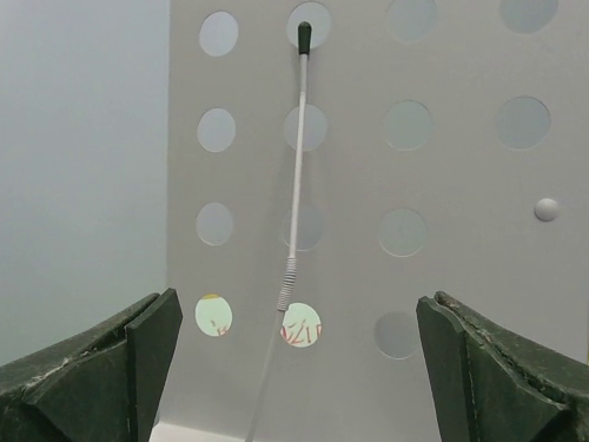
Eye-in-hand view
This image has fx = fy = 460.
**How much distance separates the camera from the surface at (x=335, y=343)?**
approximately 0.195 m

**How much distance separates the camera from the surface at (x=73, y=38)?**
approximately 0.361 m

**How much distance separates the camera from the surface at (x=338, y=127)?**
approximately 0.193 m

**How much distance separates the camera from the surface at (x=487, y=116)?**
approximately 0.173 m

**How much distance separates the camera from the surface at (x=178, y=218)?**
approximately 0.221 m

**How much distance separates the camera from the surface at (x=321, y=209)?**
approximately 0.196 m

